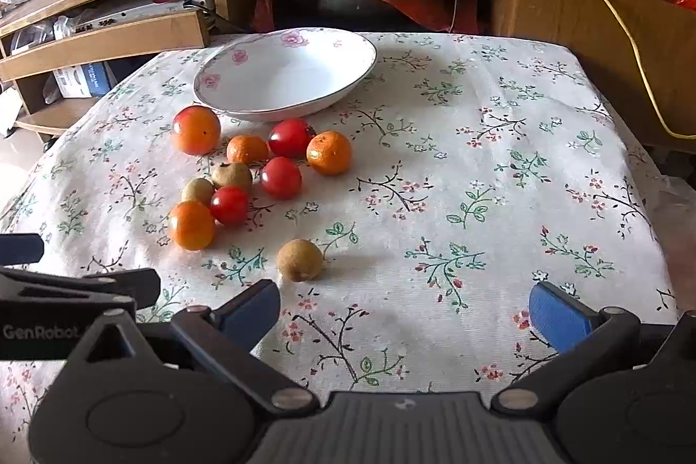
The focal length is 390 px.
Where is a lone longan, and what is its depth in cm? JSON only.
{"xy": [299, 260], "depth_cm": 20.8}
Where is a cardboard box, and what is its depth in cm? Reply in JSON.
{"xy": [694, 64], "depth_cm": 42.0}
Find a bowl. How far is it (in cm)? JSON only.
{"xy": [285, 74], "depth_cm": 38.4}
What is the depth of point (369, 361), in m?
0.18
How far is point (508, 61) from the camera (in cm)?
40.9
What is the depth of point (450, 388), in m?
0.17
